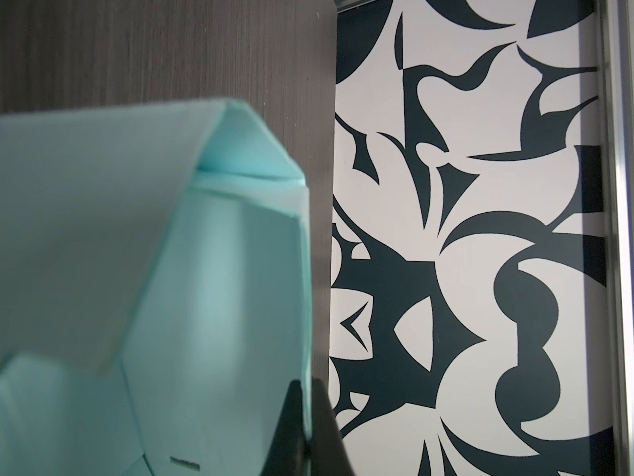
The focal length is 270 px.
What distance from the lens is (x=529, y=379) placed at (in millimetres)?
412

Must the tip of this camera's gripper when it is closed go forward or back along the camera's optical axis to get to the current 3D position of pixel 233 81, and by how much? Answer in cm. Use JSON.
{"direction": "forward", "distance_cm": 13.9}

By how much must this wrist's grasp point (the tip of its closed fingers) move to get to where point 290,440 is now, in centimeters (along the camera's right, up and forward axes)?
(-0.1, 0.5, -2.9)

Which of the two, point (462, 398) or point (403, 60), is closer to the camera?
point (462, 398)

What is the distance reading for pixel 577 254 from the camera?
401 mm

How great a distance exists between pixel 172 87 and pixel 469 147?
0.455m

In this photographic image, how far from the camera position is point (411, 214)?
0.485m

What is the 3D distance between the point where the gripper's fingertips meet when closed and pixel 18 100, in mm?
159

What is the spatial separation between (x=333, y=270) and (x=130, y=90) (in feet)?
1.391

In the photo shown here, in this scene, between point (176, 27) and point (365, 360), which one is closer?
point (176, 27)

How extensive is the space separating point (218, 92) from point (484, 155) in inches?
16.81

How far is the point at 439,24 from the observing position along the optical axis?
0.488 metres

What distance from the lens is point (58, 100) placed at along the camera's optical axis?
4.63 inches

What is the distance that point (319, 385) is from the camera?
0.089 m

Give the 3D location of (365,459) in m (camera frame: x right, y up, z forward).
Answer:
(0.087, -0.378, 0.482)

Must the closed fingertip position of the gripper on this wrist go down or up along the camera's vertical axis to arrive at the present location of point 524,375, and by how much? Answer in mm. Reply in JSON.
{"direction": "down", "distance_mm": 143}

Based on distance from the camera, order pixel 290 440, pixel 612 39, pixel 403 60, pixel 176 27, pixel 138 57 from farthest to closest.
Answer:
pixel 403 60 > pixel 612 39 > pixel 176 27 > pixel 138 57 > pixel 290 440

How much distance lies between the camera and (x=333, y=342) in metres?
0.513

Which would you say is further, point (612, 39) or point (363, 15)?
point (363, 15)

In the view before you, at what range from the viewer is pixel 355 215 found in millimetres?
518

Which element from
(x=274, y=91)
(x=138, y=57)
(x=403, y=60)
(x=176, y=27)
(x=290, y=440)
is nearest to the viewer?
(x=290, y=440)

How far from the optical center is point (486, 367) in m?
0.432

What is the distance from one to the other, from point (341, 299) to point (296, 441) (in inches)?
18.03

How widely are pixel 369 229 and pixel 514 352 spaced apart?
0.286 metres

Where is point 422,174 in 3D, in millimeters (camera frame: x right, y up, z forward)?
(186, 105, 483)

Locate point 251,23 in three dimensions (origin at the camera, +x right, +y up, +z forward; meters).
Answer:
(-0.064, 0.194, 0.257)

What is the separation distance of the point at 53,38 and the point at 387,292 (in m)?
0.482
